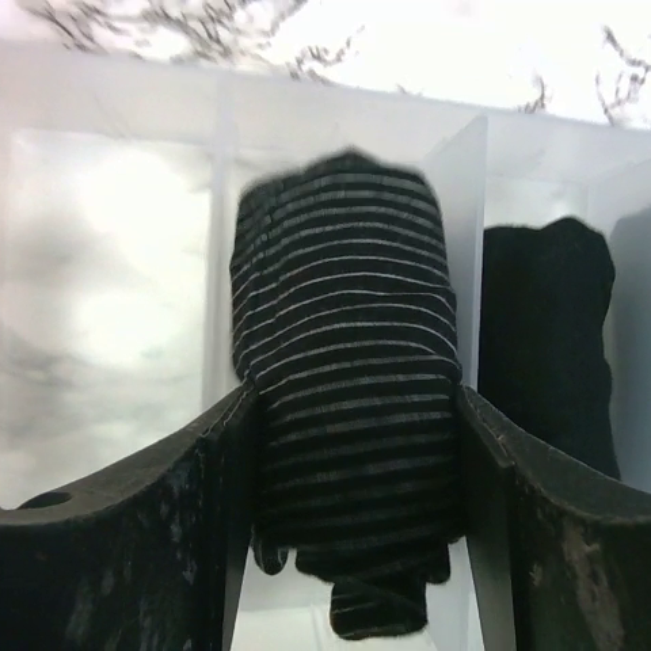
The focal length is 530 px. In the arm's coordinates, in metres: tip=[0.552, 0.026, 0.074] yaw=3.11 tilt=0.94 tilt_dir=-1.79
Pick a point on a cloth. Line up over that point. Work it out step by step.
Cloth: pixel (343, 304)
Spot straight below the gripper: (359, 399)
Offset right in the image ≈ -0.007 m
Offset up in the image ≈ 0.025 m
Image right, in the arm's axes = (cos(yaw), sin(yaw)) = (cos(3.11), sin(3.11)) = (-1.000, 0.032)
Image up, in the arm's axes = (-sin(yaw), cos(yaw)) = (-0.032, -1.000)
Move = offset right · image right + offset up · image up = -0.007 · (-1.000, 0.032) + 0.025 · (-0.032, -1.000) = (0.006, -0.025) m
New position = tip + move = (0.552, 0.026) + (0.006, -0.025) = (0.558, 0.001) m
Distance to move = √(0.006² + (-0.025)²) = 0.026 m
Already lined up (within 0.02 m)? 0.026 ≥ 0.02, so no
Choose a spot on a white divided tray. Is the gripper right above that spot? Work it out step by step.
White divided tray: pixel (96, 172)
Spot straight below the gripper: (359, 399)
Offset right in the image ≈ -0.081 m
Offset up in the image ≈ 0.075 m
Image right, in the arm's axes = (cos(yaw), sin(yaw)) = (cos(3.11), sin(3.11)) = (-1.000, 0.032)
Image up, in the arm's axes = (-sin(yaw), cos(yaw)) = (-0.032, -1.000)
Move = offset right · image right + offset up · image up = -0.081 · (-1.000, 0.032) + 0.075 · (-0.032, -1.000) = (0.079, -0.078) m
New position = tip + move = (0.552, 0.026) + (0.079, -0.078) = (0.631, -0.052) m
Distance to move = √(0.079² + (-0.078)²) = 0.111 m
Lined up (within 0.02 m)? 0.111 ≥ 0.02, so no
